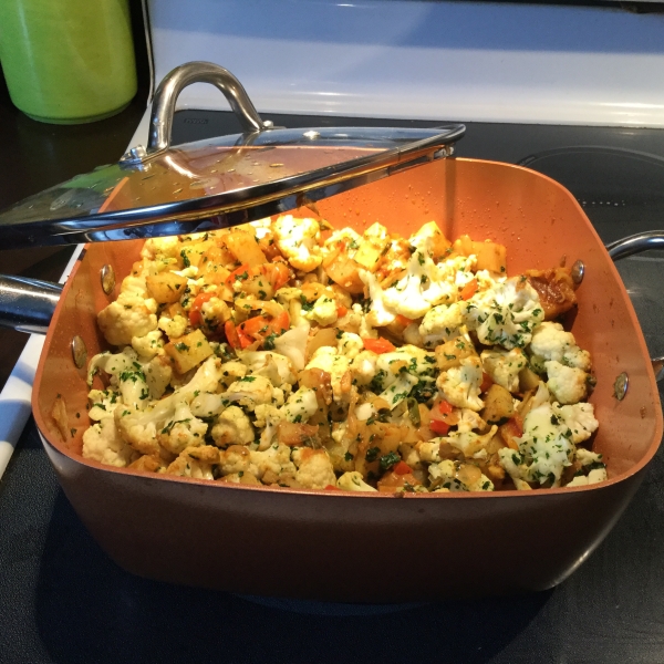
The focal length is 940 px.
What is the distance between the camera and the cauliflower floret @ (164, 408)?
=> ~409 mm.
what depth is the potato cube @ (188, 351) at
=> ~433 mm.
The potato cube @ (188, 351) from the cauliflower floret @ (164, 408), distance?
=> ~35 mm.
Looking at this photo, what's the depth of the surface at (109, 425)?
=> ~398 mm.
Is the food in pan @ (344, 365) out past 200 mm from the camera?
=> Yes.
